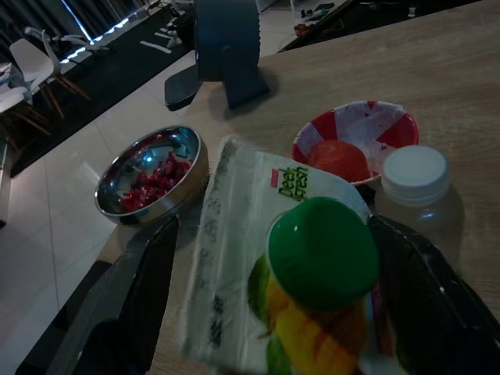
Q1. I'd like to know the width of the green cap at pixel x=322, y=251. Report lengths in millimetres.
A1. roughly 29 millimetres

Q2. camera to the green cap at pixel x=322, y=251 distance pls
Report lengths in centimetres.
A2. Close to 8.2 centimetres.

